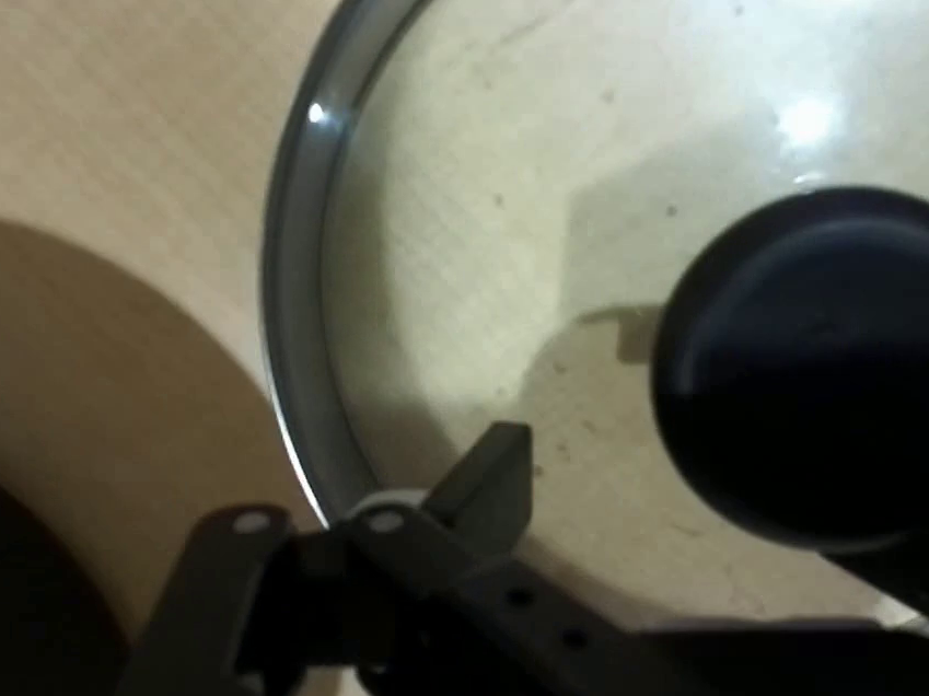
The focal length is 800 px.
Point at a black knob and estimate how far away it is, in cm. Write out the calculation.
Pixel: (846, 341)
Edge pixels: (804, 544), (881, 190)
Span in the image = √((881 - 804)² + (544 - 190)²) = 362 px
Physical span ≈ 5.6 cm
Depth = focal length × physical span / span in the image = 800 × 5.6 / 362 = 12.4 cm
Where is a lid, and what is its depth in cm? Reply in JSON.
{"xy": [564, 130], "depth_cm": 19.3}
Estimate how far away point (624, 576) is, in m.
0.22
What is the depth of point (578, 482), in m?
0.21
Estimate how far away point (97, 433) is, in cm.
21.6
